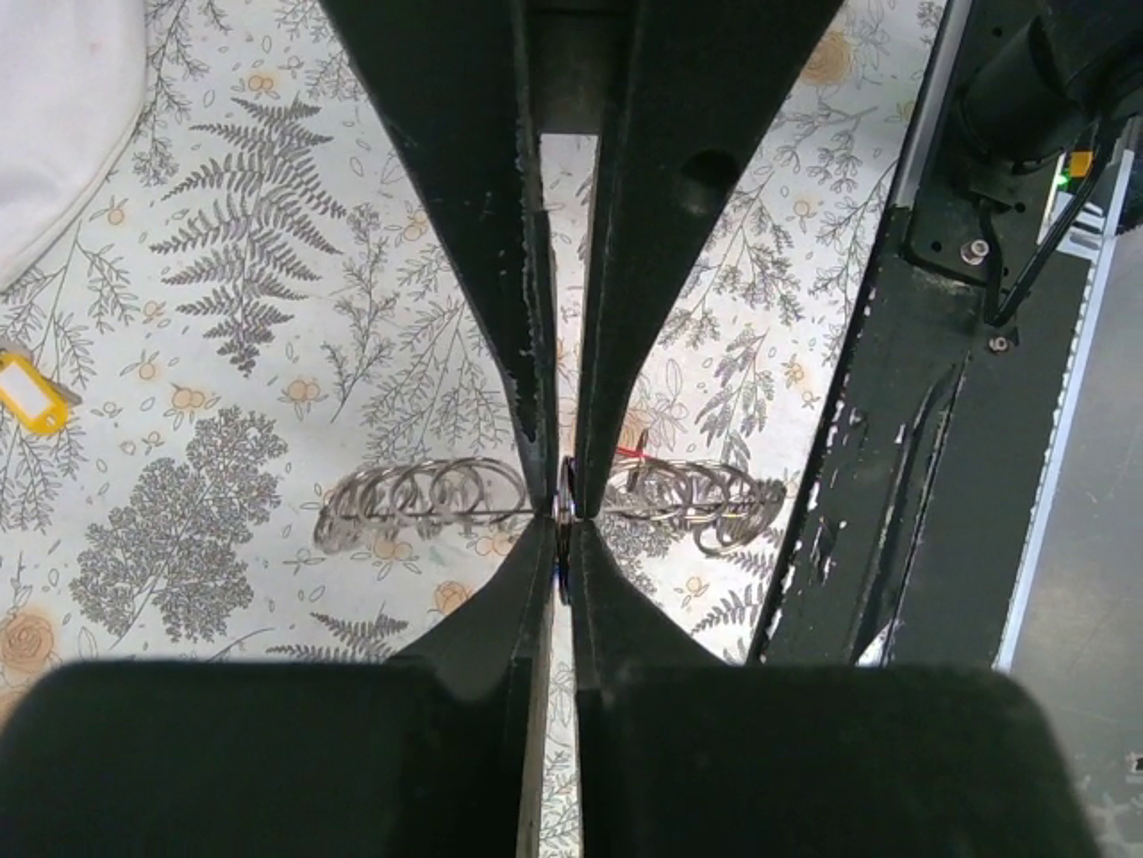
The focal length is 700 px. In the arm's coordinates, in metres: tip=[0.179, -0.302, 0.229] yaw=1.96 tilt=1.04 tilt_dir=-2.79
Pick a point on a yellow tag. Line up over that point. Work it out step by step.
Yellow tag: pixel (34, 390)
Going straight down, the gripper lands at: (541, 541)
Gap right in the image ≈ -0.263 m
Gap up in the image ≈ 0.076 m
Image right, in the arm's axes = (cos(yaw), sin(yaw)) = (cos(1.96), sin(1.96)) = (-0.379, 0.925)
Image up, in the arm's axes = (-sin(yaw), cos(yaw)) = (-0.925, -0.379)
Move = gap right × image right + gap up × image up = -0.263 × (-0.379, 0.925) + 0.076 × (-0.925, -0.379) = (0.029, -0.272) m
Target = tip + move = (0.179, -0.302) + (0.029, -0.272) = (0.208, -0.574) m
Length of the move = √(0.029² + (-0.272)²) = 0.274 m
Lined up to begin with (within 0.02 m)? 0.274 ≥ 0.02, so no
